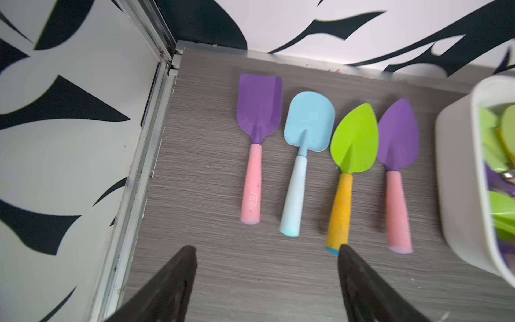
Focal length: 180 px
[request] Judging by the photo, is the pink handle at (397,224) left of the gripper fingertips or right of them?
[A] left
[B] right
[reply] B
[request] Up or down: where is the purple shovel at (260,93) in the image relative to the pink handle at (397,224)?
[A] up
[B] down
[reply] A
[request] Moving the pink handle at (397,224) toward the purple shovel at (260,93): is that a move to the left or to the right in this view?
[A] left
[B] right
[reply] A
[request] moving the gripper 0.05 m forward: do the fingertips end up short of the pink handle at (397,224)?
[A] Yes
[B] No
[reply] A
